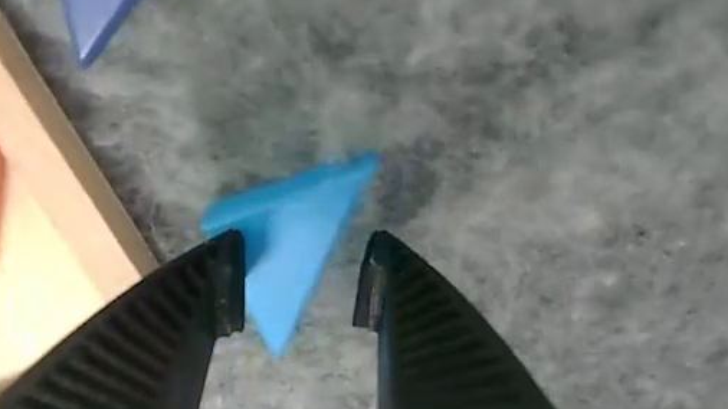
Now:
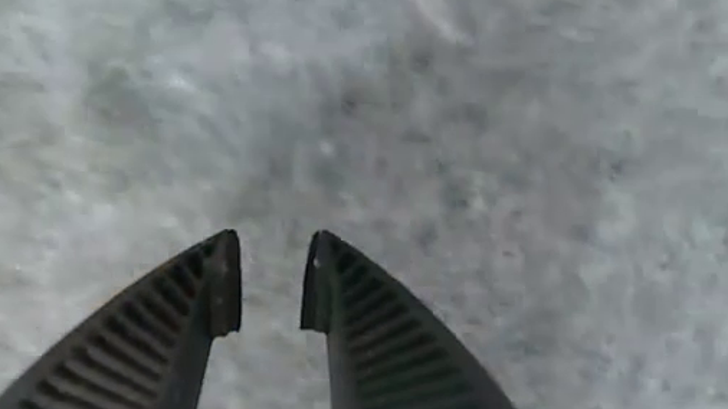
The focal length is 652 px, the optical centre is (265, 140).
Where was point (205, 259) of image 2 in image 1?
on the gripper
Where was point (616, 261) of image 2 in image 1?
out of view
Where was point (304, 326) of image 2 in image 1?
on the gripper
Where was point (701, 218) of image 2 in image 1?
out of view
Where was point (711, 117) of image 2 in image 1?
out of view
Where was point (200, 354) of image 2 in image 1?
on the gripper
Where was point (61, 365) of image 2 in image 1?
on the gripper
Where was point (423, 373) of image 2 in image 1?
on the gripper
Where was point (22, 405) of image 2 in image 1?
on the gripper
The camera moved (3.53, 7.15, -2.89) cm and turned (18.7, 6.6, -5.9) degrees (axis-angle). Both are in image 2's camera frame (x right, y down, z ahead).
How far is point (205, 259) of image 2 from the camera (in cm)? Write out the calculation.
In image 1: it moves with the camera, so can't triangulate
Estimated depth ≈ 11.4 cm
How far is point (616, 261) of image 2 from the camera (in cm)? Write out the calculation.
In image 1: out of view, so can't triangulate
Estimated depth ≈ 15.0 cm
